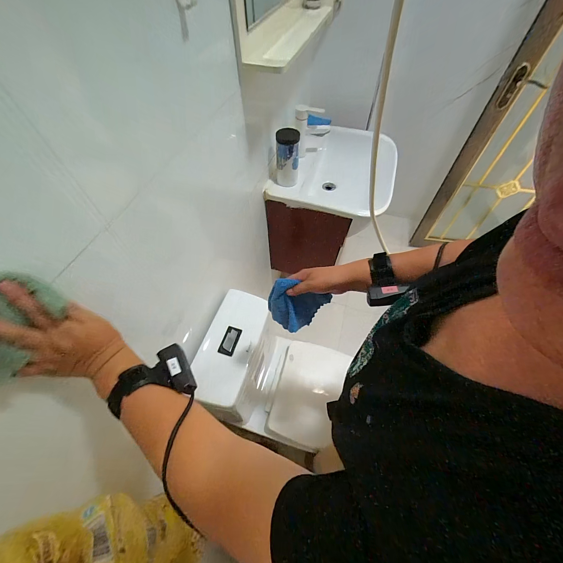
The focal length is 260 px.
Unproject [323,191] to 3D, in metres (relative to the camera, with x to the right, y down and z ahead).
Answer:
(0.212, -0.451, 1.298)

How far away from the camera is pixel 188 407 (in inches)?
13.00

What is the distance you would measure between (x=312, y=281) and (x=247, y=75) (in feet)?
2.282

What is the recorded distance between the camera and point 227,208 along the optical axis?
119.8 centimetres

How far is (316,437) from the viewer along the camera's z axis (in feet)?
2.792

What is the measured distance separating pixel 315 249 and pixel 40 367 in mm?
1032

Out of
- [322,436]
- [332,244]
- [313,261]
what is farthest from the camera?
[313,261]

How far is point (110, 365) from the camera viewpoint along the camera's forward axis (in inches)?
13.66

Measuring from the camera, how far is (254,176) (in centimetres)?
105.8

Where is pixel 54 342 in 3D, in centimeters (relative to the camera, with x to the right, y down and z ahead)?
(-27.0, 7.3, 30.6)

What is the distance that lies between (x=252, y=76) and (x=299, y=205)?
1.425 ft

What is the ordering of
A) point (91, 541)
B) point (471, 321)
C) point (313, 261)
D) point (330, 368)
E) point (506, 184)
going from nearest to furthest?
point (471, 321) → point (91, 541) → point (330, 368) → point (313, 261) → point (506, 184)

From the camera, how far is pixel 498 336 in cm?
18.0

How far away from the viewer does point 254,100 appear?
930mm

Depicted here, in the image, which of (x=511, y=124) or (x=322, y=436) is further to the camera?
(x=511, y=124)

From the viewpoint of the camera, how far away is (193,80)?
0.718 metres

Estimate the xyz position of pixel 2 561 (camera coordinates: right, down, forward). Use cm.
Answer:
(-23.3, 23.4, 21.5)

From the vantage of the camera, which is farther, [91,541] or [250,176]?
[250,176]

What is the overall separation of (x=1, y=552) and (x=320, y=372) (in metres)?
0.838

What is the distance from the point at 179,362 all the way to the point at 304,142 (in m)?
1.150

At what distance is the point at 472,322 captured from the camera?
206mm

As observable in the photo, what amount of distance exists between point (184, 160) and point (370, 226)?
793mm

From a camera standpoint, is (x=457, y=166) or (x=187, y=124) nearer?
(x=187, y=124)
